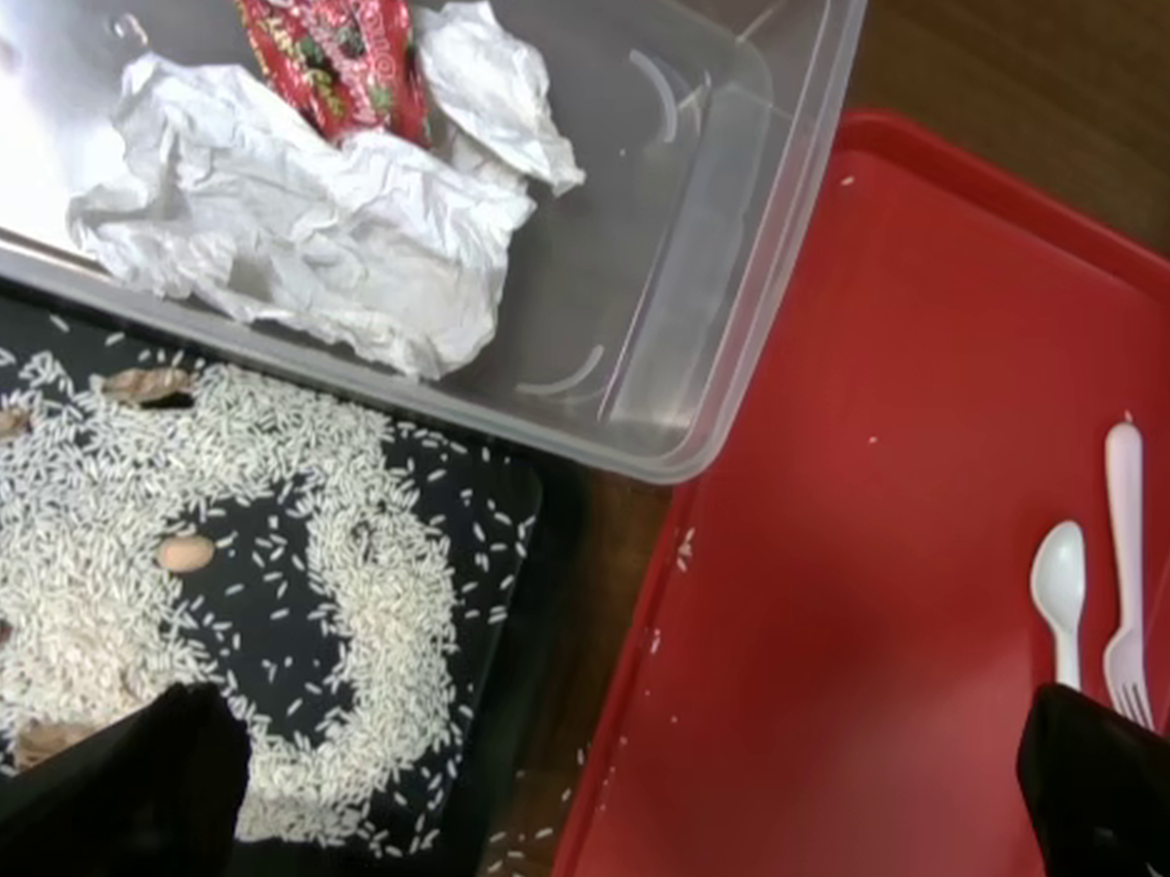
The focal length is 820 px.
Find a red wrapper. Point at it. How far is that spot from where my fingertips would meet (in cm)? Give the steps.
Where the fingertips would meet: at (626, 727), depth ≈ 9.5 cm
Red wrapper: at (328, 33), depth ≈ 26.9 cm
Ahead = object depth − fingertip depth = 26.9 − 9.5 = 17.4 cm
Right of the fingertips ≈ -10.1 cm
Down from the fingertips ≈ -17.0 cm
Distance = √(ahead² + right² + down²) = √(17.4² + (-10.1)² + (-17.0)²) = 26.3 cm
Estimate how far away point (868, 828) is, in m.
0.380
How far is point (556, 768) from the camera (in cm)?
33.5
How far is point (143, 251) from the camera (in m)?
0.249
